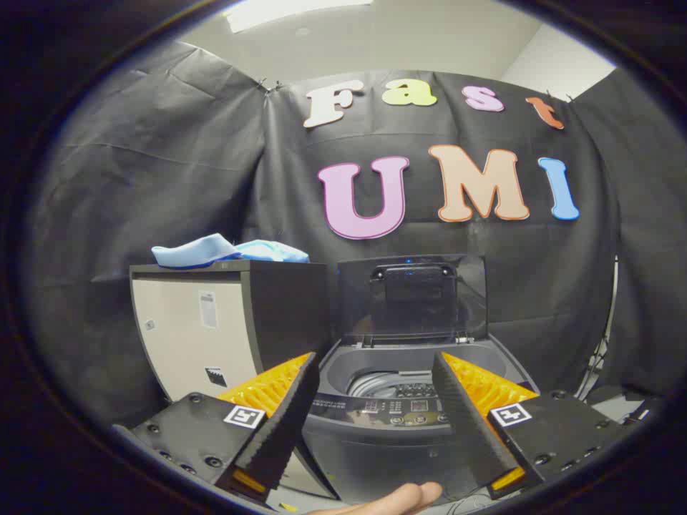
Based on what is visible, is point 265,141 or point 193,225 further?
point 265,141

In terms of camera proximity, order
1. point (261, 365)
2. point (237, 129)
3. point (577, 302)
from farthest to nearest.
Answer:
point (237, 129), point (577, 302), point (261, 365)

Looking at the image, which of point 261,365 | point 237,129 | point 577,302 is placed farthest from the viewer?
point 237,129

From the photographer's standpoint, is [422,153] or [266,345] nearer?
[266,345]

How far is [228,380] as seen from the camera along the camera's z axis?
0.283 meters

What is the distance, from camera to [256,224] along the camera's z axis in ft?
2.881

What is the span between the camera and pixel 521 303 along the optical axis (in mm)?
629

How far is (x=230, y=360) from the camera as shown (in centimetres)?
28.0

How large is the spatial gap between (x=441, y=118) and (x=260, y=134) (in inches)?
30.69

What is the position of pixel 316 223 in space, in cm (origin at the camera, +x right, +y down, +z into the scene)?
(-9.6, -13.6, 81.0)

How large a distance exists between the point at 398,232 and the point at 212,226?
654 mm

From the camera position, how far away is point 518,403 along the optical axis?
0.055 metres

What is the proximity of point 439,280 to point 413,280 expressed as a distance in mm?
59

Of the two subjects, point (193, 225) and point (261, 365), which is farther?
point (193, 225)

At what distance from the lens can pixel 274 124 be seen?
2.887ft

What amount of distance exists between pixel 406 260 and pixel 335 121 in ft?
2.392

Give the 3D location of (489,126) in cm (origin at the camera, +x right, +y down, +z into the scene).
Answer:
(53.6, -60.5, 64.6)

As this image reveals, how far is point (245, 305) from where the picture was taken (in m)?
0.272

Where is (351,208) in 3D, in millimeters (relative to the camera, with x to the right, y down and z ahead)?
(24, -188, 770)

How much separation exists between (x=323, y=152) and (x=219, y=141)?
1.447 feet

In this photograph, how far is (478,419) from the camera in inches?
2.27

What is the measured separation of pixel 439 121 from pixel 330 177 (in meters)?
0.484

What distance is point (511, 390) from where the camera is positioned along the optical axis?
0.073m
